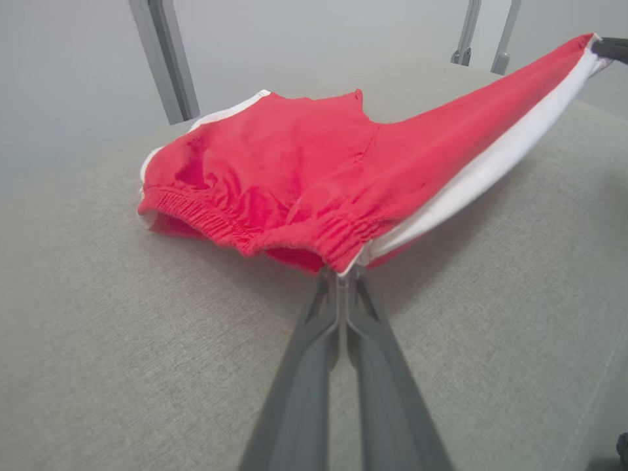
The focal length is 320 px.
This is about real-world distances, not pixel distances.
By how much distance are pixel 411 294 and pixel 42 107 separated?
63.7 centimetres

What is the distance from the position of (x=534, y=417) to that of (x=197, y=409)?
0.585ft

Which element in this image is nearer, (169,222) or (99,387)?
(99,387)

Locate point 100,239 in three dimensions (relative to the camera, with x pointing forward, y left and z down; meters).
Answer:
(0.241, 0.151, 0.003)

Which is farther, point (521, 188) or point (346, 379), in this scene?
point (521, 188)

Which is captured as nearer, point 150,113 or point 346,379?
point 346,379

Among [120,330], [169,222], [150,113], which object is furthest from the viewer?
[150,113]

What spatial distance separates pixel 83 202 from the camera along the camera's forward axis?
10.90 inches

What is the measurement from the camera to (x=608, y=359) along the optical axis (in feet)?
0.593

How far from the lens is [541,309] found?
0.659 feet

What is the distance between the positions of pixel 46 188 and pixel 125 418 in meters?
0.245

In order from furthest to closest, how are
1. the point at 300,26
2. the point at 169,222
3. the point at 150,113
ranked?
the point at 300,26, the point at 150,113, the point at 169,222

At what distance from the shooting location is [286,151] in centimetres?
29.6

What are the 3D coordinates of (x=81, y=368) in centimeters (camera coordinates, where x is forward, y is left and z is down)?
(17.0, 11.9, 6.8)

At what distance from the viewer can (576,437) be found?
15.0 centimetres

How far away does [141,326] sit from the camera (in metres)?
0.187

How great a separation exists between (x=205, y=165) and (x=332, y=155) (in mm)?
112

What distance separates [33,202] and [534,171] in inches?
18.00

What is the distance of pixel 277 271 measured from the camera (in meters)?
0.211

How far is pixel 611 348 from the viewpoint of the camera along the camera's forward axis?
0.186 meters

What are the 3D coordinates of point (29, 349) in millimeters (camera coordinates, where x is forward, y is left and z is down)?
(178, 152, 61)

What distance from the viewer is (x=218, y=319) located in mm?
188

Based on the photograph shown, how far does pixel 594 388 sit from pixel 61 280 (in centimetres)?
33.7
